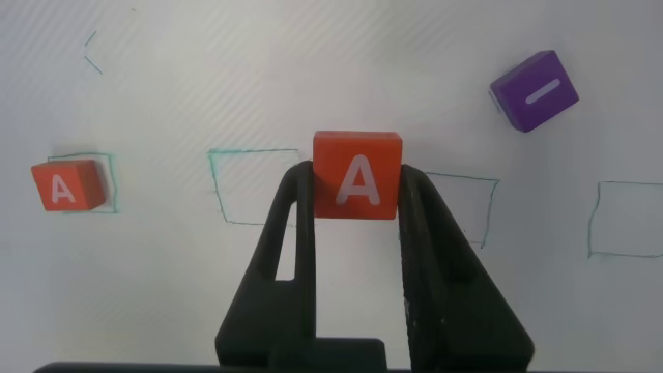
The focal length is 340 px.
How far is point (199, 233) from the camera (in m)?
0.223
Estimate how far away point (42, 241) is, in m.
0.234
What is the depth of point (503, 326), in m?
0.068
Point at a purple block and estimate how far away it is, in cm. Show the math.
Location: (532, 91)
Opposite edges: (519, 65), (551, 117)
Span in pixels = sqrt((551 - 519)**2 + (117 - 65)**2) = 61 px
Physical span ~ 3.2 cm
Distance from the camera = focal length * physical span / span in pixels = 340 * 3.2 / 61 = 17.8 cm
